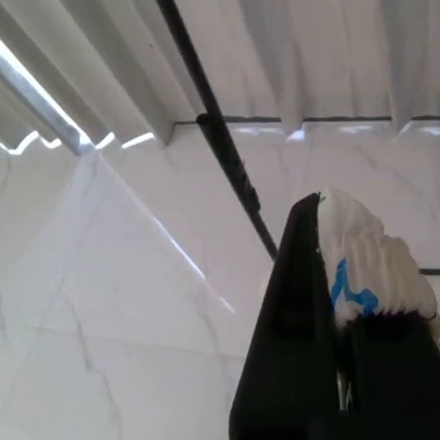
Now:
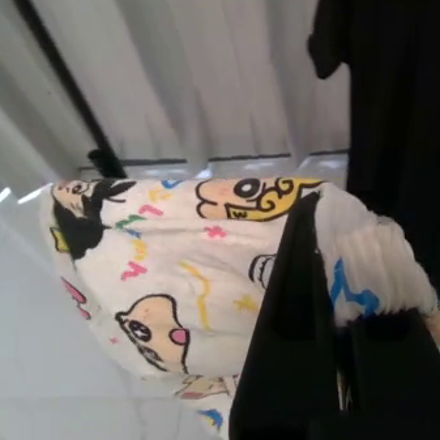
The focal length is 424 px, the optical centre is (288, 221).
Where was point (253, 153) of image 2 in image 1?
[351, 114]
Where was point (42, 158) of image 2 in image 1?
[142, 111]
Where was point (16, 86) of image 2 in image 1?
[121, 38]
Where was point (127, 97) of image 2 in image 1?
[226, 50]
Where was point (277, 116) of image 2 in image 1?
[382, 75]
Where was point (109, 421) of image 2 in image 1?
[197, 372]
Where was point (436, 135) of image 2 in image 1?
out of view
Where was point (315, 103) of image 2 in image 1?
[426, 62]
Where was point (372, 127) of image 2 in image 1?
out of view
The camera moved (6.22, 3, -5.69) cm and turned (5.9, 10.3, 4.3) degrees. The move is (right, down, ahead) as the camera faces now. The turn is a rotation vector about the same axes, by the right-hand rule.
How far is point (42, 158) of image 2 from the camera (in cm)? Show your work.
In image 1: (142, 111)
Lens distortion: small
Corrected for the turn = (142, 111) rotated by (-5.9, -10.3, -4.3) degrees = (47, 164)
Shift in y = 164 − 158 = 6 px, too small to triangulate
Estimated depth ≈ 154.2 cm
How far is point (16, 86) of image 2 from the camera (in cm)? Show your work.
In image 1: (121, 38)
Lens distortion: too large to triangulate
Estimated depth ≈ 138.3 cm
